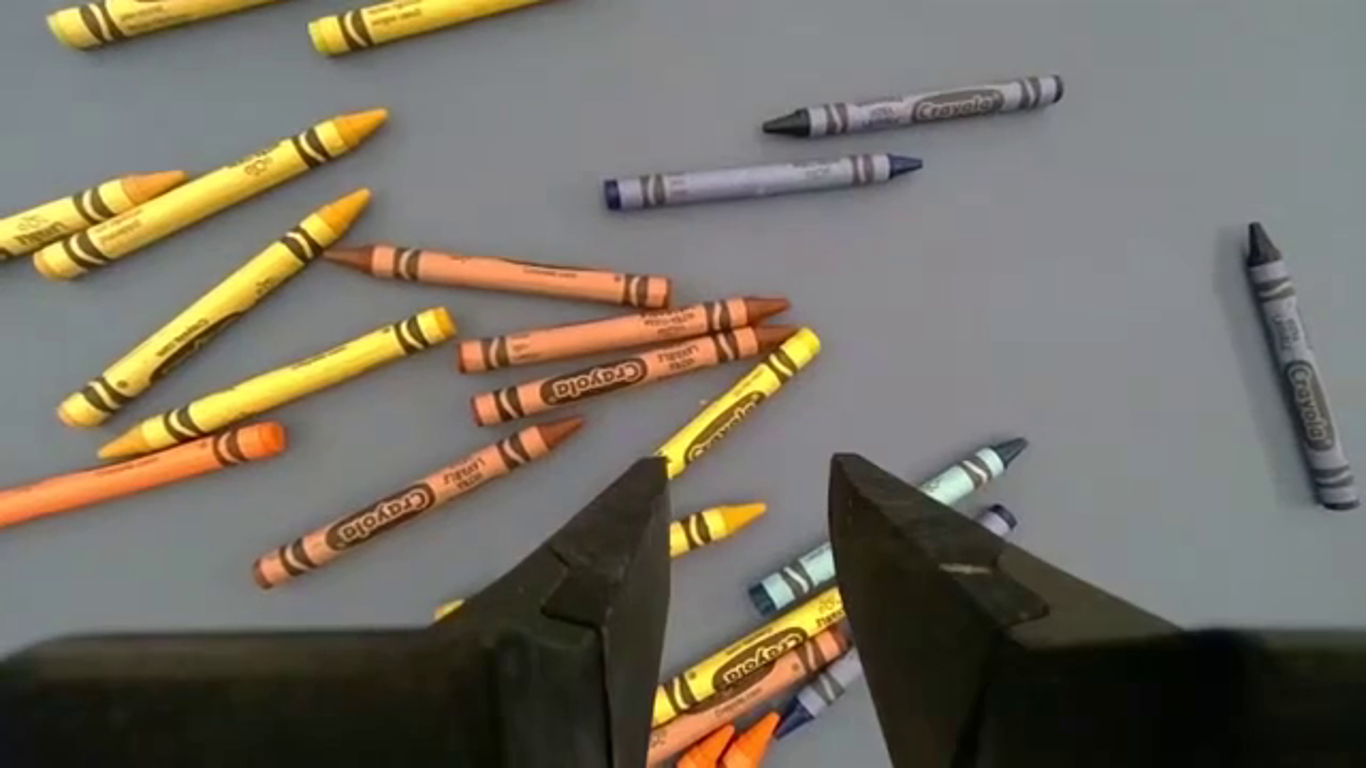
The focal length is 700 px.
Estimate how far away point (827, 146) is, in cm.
20.2
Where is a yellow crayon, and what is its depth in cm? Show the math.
Pixel: (334, 137)
Edges: (42, 271), (388, 113)
Size in pixels = √((388 - 42)² + (271 - 113)²) = 380 px
Physical size ≈ 9.3 cm
Depth = focal length × physical size / size in pixels = 700 × 9.3 / 380 = 17.1 cm
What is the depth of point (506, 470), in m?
0.18
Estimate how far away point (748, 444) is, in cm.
19.6
